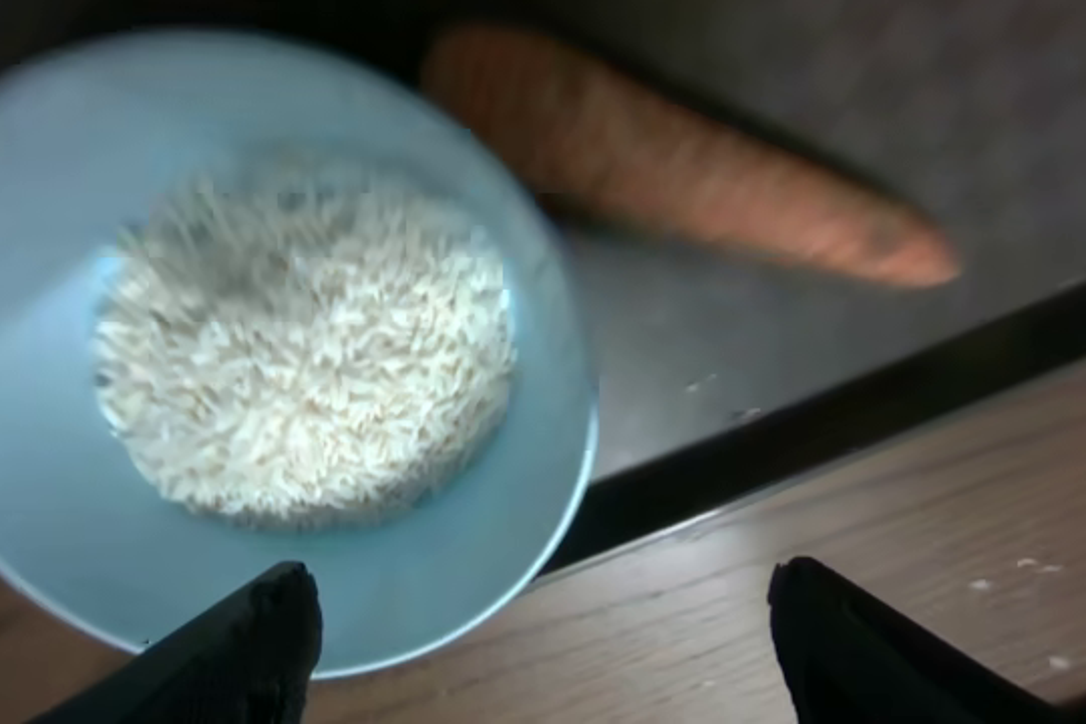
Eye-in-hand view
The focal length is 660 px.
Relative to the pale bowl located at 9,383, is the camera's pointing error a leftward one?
No
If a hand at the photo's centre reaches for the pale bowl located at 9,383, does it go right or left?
Left
